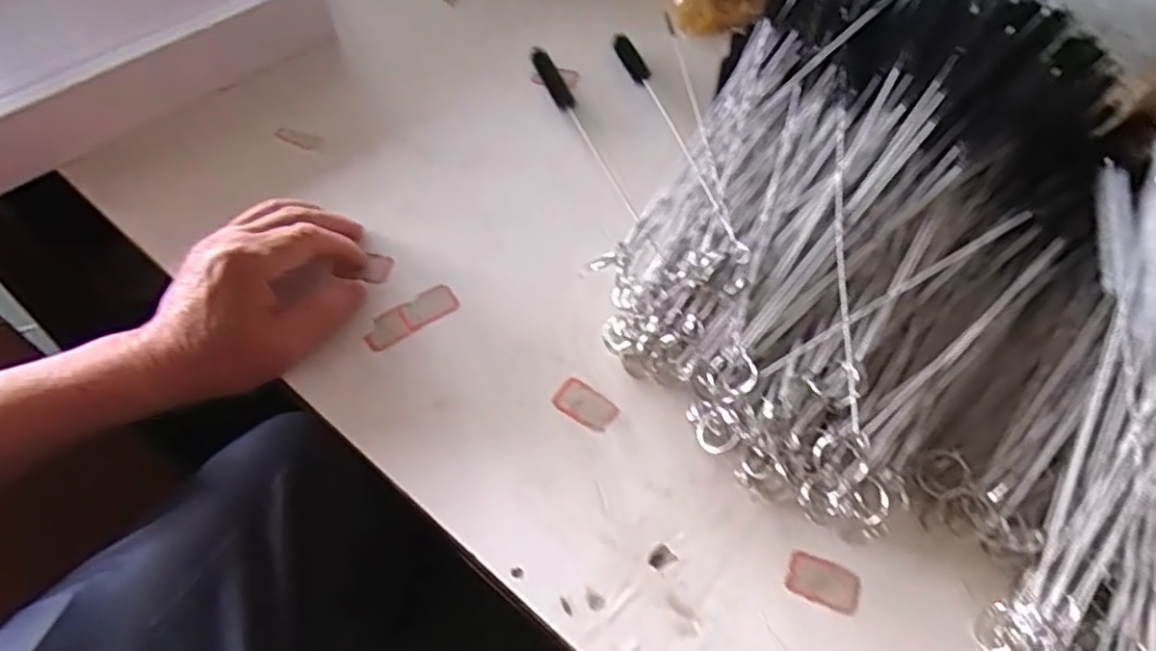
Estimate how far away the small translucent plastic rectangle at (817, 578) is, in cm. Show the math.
Endpoints: (787, 567), (860, 596)
True size ≈ 4.1 cm
Apparent size = √((860 - 787)² + (596 - 567)²) = 79 px
Focal length ≈ 700 px
Distance from the camera = focal length × true size / apparent size = 700 × 4.1 / 79 = 36.3 cm
